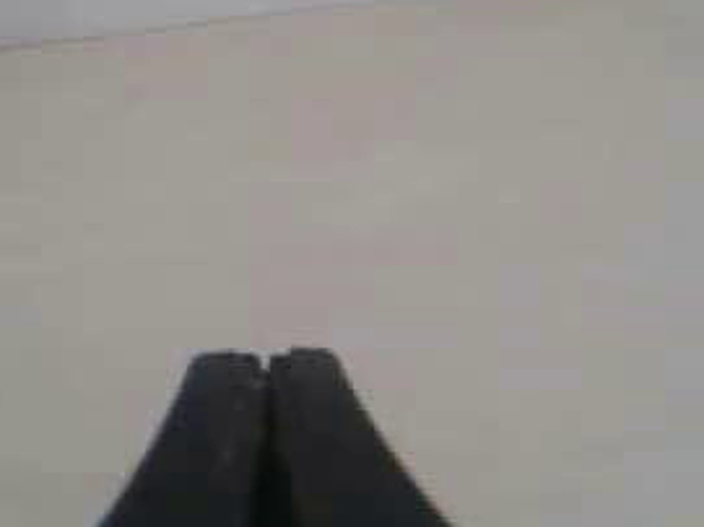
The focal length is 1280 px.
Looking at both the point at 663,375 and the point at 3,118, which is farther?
the point at 3,118

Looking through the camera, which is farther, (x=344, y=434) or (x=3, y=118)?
(x=3, y=118)

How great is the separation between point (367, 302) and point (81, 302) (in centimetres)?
10.8

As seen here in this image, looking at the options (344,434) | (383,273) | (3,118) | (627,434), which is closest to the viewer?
(344,434)

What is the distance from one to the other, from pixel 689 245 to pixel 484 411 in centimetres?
11.3

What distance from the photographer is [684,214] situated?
0.490 meters

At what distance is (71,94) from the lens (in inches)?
24.56

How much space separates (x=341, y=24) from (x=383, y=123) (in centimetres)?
11.0

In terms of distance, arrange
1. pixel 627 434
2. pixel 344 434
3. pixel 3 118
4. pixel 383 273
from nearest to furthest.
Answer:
1. pixel 344 434
2. pixel 627 434
3. pixel 383 273
4. pixel 3 118

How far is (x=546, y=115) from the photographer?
1.838 feet

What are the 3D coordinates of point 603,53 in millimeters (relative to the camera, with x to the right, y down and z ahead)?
(117, -98, 601)

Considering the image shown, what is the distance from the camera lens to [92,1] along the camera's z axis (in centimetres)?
66.3

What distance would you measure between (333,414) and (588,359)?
0.335m

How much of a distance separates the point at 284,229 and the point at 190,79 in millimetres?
148

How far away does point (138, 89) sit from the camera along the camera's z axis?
619mm

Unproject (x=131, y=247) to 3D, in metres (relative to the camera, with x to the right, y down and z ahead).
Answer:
(-0.088, -0.006, 0.510)

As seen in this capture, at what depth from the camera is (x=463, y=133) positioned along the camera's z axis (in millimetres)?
553

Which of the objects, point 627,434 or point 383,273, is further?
point 383,273

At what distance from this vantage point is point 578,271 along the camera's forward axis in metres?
0.469

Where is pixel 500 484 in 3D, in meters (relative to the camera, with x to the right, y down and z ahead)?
(0.042, 0.063, 0.390)

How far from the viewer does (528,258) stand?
0.477 metres

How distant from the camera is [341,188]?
529mm

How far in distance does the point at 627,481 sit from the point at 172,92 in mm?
316
